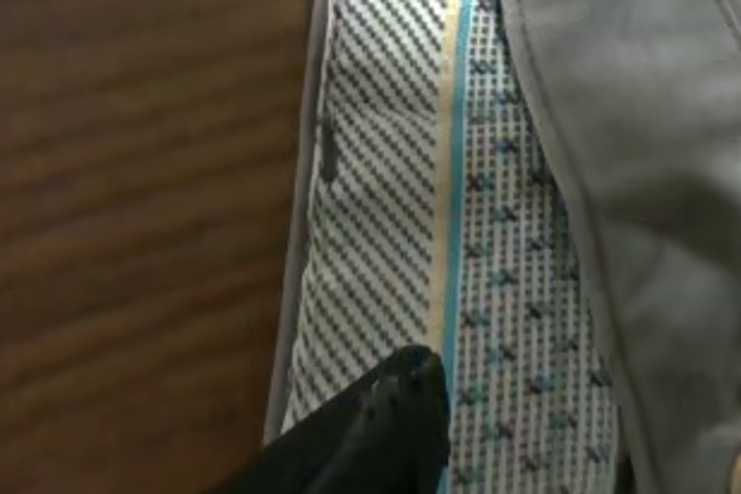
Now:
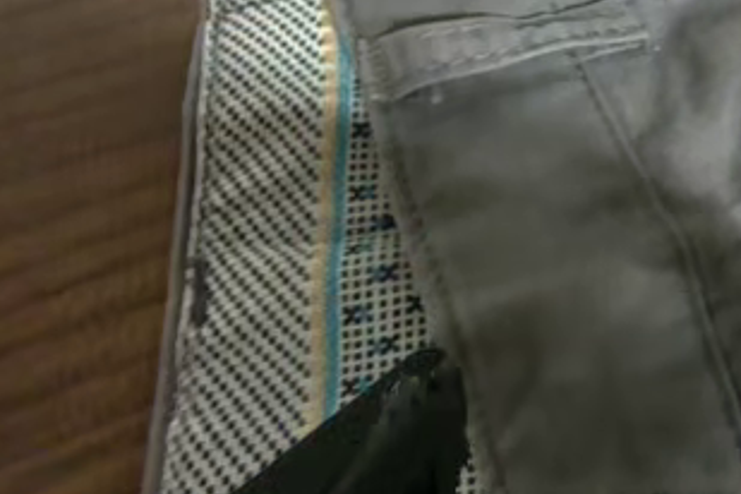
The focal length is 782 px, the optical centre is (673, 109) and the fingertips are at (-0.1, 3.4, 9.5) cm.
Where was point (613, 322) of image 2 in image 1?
[736, 206]
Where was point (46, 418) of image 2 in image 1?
[188, 258]
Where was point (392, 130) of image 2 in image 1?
[519, 3]
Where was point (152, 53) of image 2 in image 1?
out of view
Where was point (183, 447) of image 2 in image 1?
[316, 294]
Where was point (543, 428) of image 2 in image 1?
[664, 303]
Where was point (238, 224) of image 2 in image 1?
[364, 87]
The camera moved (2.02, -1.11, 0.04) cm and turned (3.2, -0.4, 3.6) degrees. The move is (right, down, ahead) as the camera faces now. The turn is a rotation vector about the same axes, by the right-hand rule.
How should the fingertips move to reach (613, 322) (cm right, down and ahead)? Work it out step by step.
In image 1: (736, 206)
Lens distortion: small
Corrected for the turn = (736, 206) rotated by (-3.2, 0.4, -3.6) degrees = (749, 246)
Parallax in x = 749 − 613 = 136 px
Pixels from centre = 749 − 673 = 76 px
Depth = (focal length × move right − pixels from centre × move ahead) ÷ parallax = (782 × 2.02 − 76 × 0.04) ÷ 136 = (1579.64 − 3.04) ÷ 136 = 1576.6 ÷ 136 = 11.6 cm
Right of the camera = (x − centre x) × depth ÷ focal length = (613 − 673) × 11.6 ÷ 782 = -0.9 cm
Down from the camera = (y − centre y) × depth ÷ focal length = (322 − 109) × 11.6 ÷ 782 = 3.2 cm
Offset = (right, down, depth) − fingertips = (-0.9, 3.2, 11.6) − (-0.1, 3.4, 9.5) = (-0.8, -0.2, 2.1) cm
If I closed now, would that point be between the fingertips? no
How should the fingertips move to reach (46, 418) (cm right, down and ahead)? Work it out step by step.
In image 1: (188, 258)
Lens distortion: small
Corrected for the turn = (188, 258) rotated by (-3.2, 0.4, -3.6) degrees = (201, 333)
Parallax in x = 201 − 46 = 155 px
Pixels from centre = 201 − 673 = -472 px
Depth = (focal length × move right − pixels from centre × move ahead) ÷ parallax = (782 × 2.02 − (-472) × 0.04) ÷ 155 = (1579.64 − (-18.88)) ÷ 155 = 1598.52 ÷ 155 = 10.3 cm
Right of the camera = (x − centre x) × depth ÷ focal length = (46 − 673) × 10.3 ÷ 782 = -8.3 cm
Down from the camera = (y − centre y) × depth ÷ focal length = (418 − 109) × 10.3 ÷ 782 = 4.1 cm
Offset = (right, down, depth) − fingertips = (-8.3, 4.1, 10.3) − (-0.1, 3.4, 9.5) = (-8.2, 0.7, 0.8) cm
If I closed now, would that point be between the fingertips? no
